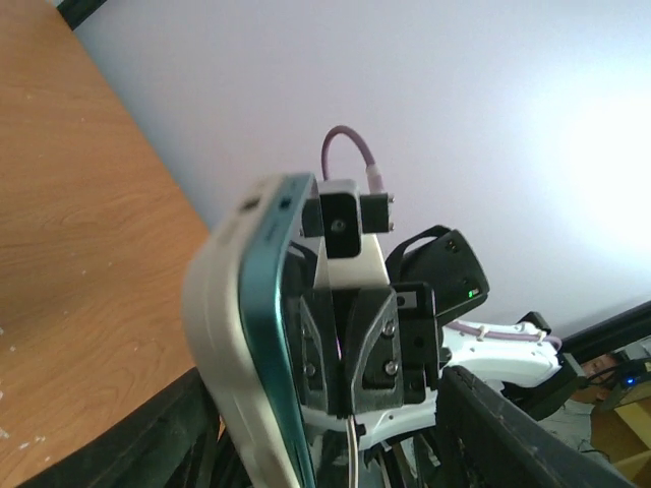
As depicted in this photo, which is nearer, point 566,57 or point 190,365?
point 190,365

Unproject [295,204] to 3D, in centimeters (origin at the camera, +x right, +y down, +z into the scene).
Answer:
(-0.6, -0.9, 8.8)

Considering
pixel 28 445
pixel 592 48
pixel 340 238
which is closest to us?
pixel 340 238

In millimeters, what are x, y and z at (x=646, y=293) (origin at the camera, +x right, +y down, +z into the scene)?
(591, 88, 718)

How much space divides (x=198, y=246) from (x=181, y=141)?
219 mm

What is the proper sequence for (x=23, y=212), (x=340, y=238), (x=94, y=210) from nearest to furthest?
(x=340, y=238), (x=23, y=212), (x=94, y=210)

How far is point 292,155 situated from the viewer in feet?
2.416

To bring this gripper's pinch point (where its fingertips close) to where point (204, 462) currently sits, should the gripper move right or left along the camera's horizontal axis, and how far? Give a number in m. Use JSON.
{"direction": "left", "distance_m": 0.027}

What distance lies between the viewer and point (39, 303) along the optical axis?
374 mm

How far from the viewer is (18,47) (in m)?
0.541

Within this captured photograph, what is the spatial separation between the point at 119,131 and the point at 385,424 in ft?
1.965

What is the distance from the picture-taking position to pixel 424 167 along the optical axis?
0.712 meters

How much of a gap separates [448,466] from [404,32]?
714 millimetres

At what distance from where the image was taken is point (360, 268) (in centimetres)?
23.8

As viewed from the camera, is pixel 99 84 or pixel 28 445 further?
pixel 99 84

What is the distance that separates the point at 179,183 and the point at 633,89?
801mm

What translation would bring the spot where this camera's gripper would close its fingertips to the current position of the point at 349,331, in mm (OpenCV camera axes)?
(11, 6, 92)

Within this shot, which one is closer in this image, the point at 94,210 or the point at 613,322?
the point at 94,210

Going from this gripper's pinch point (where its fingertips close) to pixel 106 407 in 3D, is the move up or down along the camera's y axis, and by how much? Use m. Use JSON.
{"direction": "down", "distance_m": 0.121}

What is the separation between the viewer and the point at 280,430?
0.079 m

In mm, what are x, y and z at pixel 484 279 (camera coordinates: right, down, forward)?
(133, 28, 324)

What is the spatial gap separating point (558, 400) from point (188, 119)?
28.63 inches

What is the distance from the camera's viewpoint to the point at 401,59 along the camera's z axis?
674 millimetres

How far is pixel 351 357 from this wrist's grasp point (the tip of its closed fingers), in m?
0.077

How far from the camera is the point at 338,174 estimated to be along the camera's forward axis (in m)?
0.730

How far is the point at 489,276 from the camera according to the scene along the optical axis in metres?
0.742

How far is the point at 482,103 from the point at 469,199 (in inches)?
6.52
